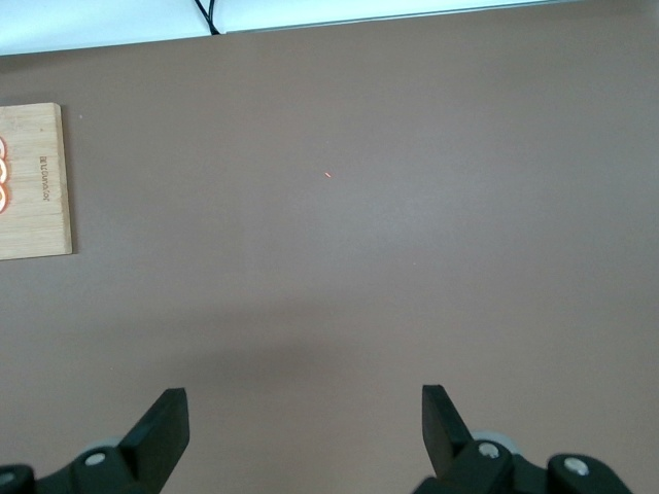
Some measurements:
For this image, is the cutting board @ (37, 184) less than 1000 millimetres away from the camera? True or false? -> true
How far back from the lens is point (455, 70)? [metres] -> about 0.626 metres
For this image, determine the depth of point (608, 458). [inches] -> about 24.3 inches
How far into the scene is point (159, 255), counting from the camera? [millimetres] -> about 631 millimetres
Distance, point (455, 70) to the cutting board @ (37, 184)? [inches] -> about 26.8 inches
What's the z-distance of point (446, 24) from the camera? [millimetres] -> about 626 millimetres
